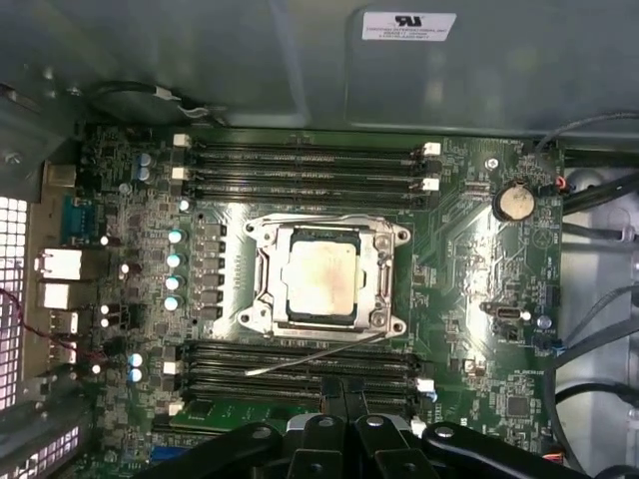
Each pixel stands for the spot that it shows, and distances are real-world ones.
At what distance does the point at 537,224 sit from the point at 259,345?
18.5cm

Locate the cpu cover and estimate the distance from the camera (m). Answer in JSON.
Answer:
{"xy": [264, 287], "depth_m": 0.240}

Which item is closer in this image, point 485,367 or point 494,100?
point 494,100

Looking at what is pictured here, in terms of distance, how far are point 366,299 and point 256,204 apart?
0.09 metres

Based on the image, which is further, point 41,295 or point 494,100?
point 41,295

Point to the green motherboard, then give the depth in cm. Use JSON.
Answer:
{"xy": [470, 329], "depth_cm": 23.9}

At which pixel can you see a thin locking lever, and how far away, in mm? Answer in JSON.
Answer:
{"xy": [309, 355], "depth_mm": 241}

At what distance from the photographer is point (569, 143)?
244 millimetres

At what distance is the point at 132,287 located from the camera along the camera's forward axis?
0.25m

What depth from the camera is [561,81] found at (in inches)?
6.66

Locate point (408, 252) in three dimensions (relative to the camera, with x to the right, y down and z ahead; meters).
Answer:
(0.056, 0.005, 0.242)

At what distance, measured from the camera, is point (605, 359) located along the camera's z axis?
24.8 cm

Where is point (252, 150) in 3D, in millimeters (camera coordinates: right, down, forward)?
(-40, -58, 245)

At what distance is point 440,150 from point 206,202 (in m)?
0.15

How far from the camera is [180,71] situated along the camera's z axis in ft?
0.61

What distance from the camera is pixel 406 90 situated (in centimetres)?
18.8

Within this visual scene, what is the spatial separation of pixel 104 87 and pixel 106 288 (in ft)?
0.41

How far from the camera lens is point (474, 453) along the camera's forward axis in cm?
9.9

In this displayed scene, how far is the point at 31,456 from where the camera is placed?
0.20 meters

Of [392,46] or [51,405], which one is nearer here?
[392,46]
